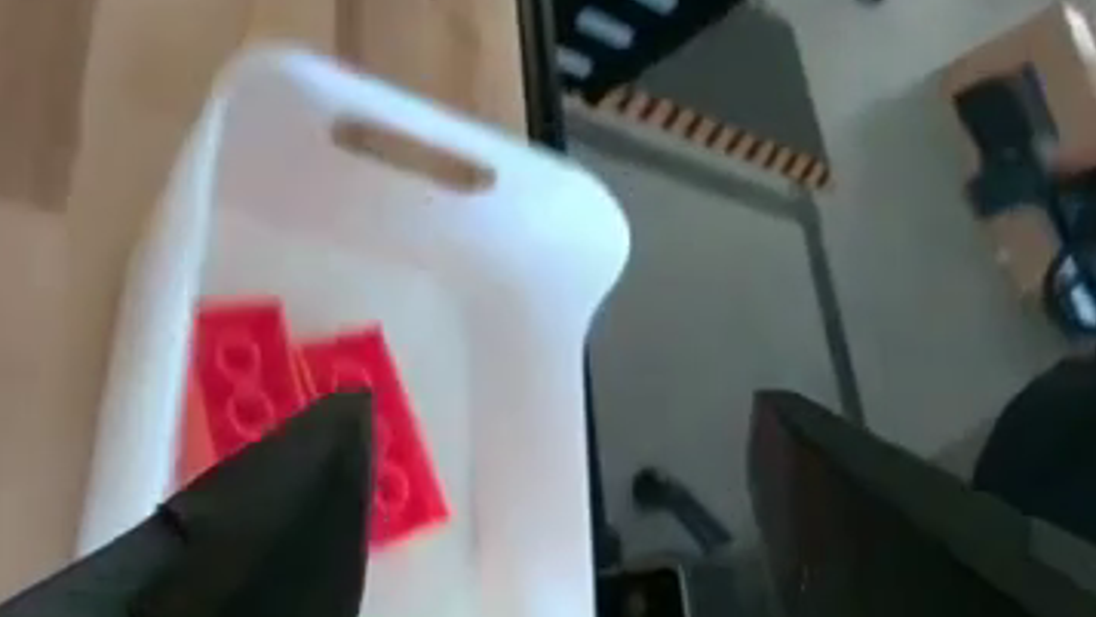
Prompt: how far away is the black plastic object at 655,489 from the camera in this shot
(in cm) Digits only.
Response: 159.2

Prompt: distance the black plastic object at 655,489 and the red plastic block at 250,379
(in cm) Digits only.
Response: 140.7

